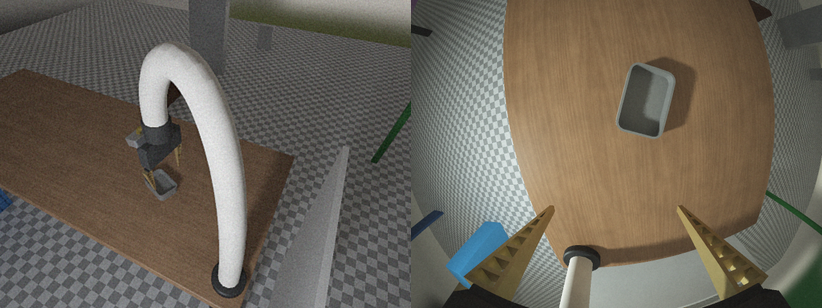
distance camera to the spot at pixel (x=676, y=15):
20.3cm.
farther target (the spot at pixel (x=698, y=18), the spot at pixel (x=747, y=117)):
The spot at pixel (x=747, y=117).
the tray located at (x=645, y=101) depth (from camera):
24.2cm.
the spot at pixel (x=488, y=67) camera depth:
95.3cm.
the spot at pixel (x=594, y=97) camera depth:
24.2cm.
the spot at pixel (x=778, y=83)-the spot at pixel (x=538, y=2) closer to camera:
The spot at pixel (x=538, y=2).
